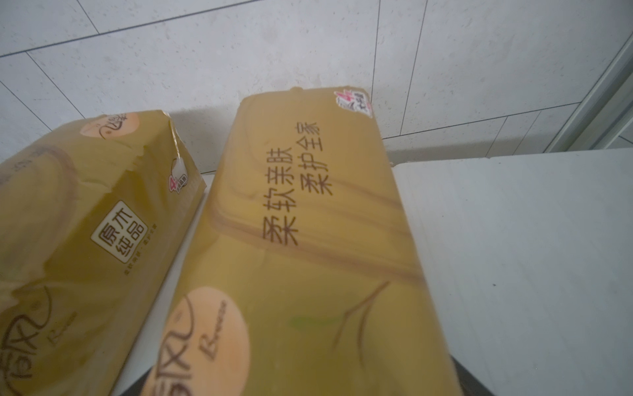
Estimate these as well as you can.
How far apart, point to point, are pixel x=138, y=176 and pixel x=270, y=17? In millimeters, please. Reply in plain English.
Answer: Pixel x=270, y=17 lies at a distance from pixel x=138, y=176 of about 143 millimeters.
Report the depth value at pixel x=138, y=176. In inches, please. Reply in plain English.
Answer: In camera coordinates, pixel x=138, y=176 has a depth of 5 inches.
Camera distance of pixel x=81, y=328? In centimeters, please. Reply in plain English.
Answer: The depth of pixel x=81, y=328 is 10 centimeters.
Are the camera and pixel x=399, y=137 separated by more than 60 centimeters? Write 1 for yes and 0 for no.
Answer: 0
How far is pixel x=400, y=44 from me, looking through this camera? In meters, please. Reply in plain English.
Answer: From where the picture was taken, pixel x=400, y=44 is about 0.19 meters away.
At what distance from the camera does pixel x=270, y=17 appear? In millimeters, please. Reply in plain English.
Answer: Pixel x=270, y=17 sits 169 millimeters from the camera.
